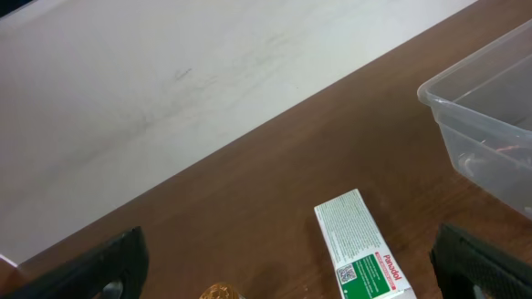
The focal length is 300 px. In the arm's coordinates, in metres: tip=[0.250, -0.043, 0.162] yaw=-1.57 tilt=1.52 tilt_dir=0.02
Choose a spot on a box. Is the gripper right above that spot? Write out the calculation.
Box: pixel (370, 274)
Where the gripper would land: below the image
Offset right in the image ≈ -0.002 m
Offset up in the image ≈ 0.081 m
Image right, in the arm's axes = (cos(yaw), sin(yaw)) = (cos(-1.57), sin(-1.57)) = (0.001, -1.000)
Image up, in the arm's axes = (-sin(yaw), cos(yaw)) = (1.000, 0.001)
Move = offset right * image right + offset up * image up = -0.002 * (0.001, -1.000) + 0.081 * (1.000, 0.001) = (0.081, 0.002) m
Target = tip + move = (0.250, -0.043) + (0.081, 0.002) = (0.331, -0.041) m
Length of the move = sqrt(0.081^2 + 0.002^2) = 0.081 m
Lined up (within 0.02 m)? 0.081 >= 0.02, so no
